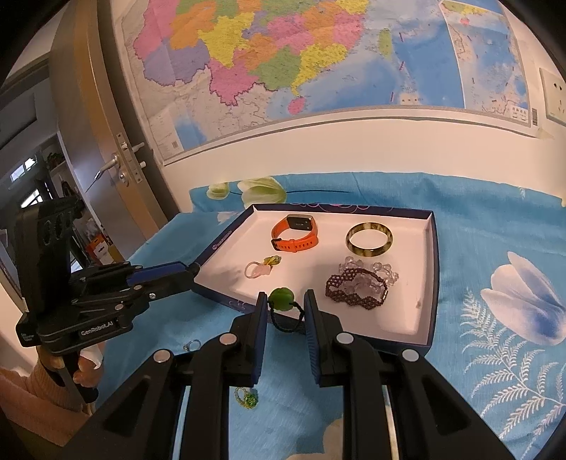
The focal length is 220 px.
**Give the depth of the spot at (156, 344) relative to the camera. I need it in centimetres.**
About 22.4 cm.

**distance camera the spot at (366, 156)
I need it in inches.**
Approximately 12.7 in.

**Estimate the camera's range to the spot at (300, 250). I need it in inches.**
Approximately 11.5 in.

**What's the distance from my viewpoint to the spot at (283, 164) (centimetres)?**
I'd estimate 41.1 cm.

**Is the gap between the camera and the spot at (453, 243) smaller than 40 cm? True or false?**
True

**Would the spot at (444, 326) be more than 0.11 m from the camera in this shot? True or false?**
True

